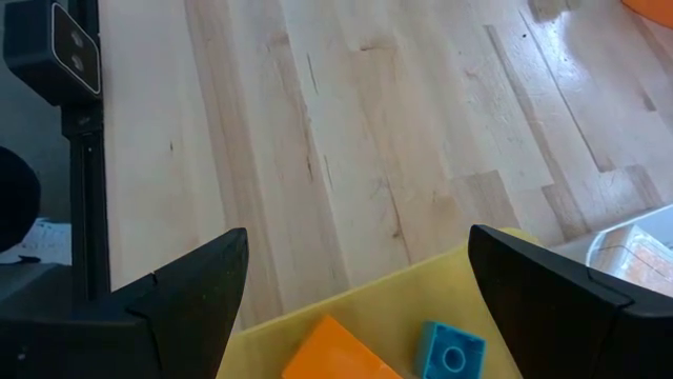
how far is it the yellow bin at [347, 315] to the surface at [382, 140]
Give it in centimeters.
Around 12.6 cm

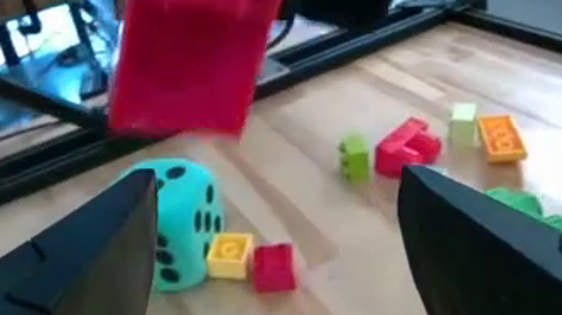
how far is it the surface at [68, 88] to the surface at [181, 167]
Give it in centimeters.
Around 199.9 cm

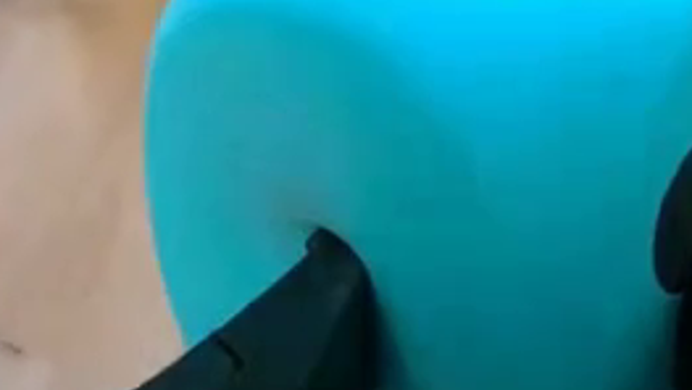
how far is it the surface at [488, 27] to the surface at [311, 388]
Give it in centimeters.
Around 3.6 cm

